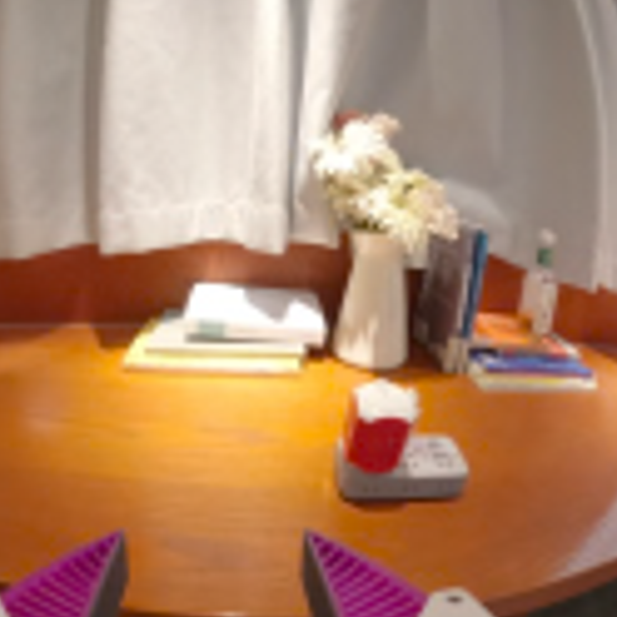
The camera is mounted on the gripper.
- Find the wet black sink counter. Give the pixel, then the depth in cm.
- not visible
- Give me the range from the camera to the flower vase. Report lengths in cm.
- 66.9 cm
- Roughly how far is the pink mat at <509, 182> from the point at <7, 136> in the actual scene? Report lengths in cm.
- not in the image
